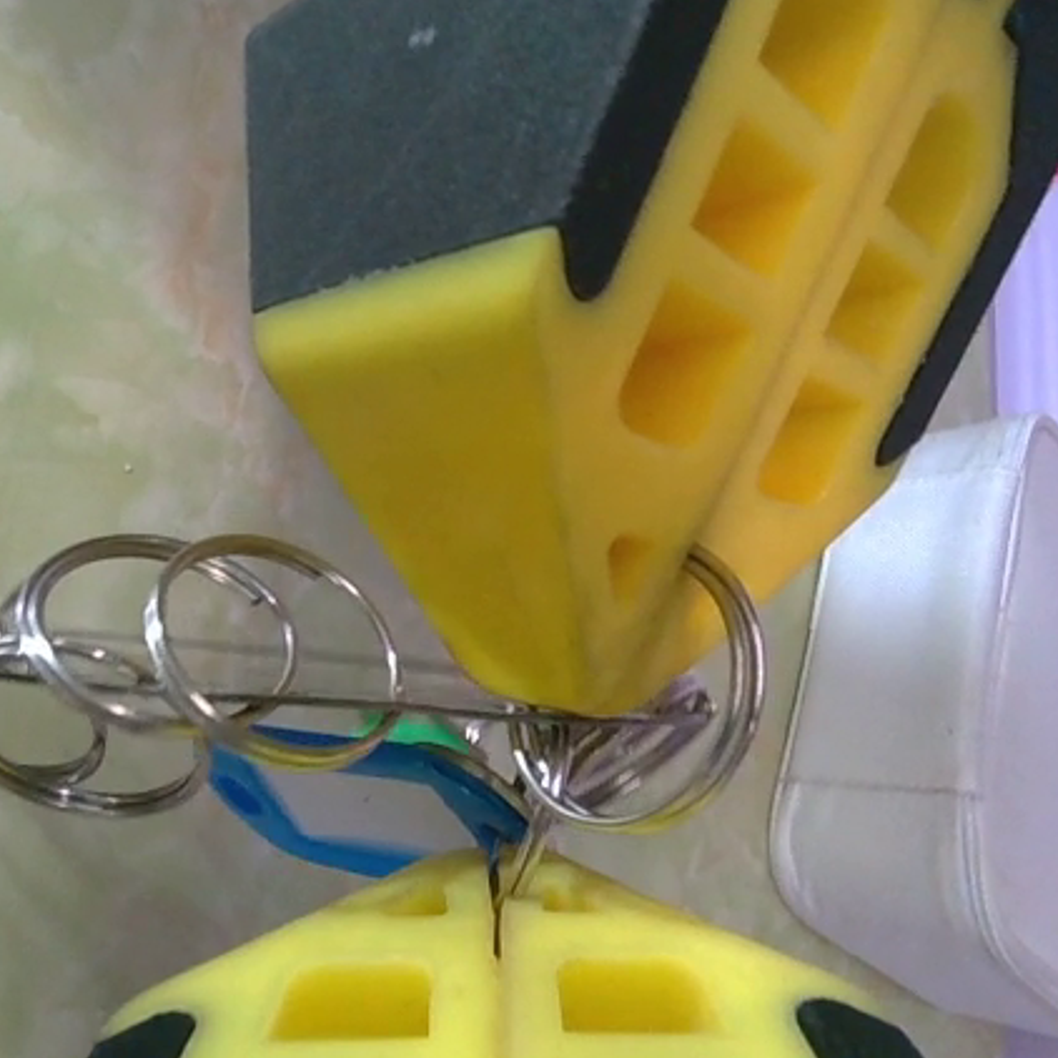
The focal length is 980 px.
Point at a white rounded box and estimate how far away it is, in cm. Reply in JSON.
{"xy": [979, 821], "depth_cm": 37.0}
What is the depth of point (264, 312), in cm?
7.7
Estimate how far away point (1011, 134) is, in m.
0.085
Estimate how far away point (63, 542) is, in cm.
24.6
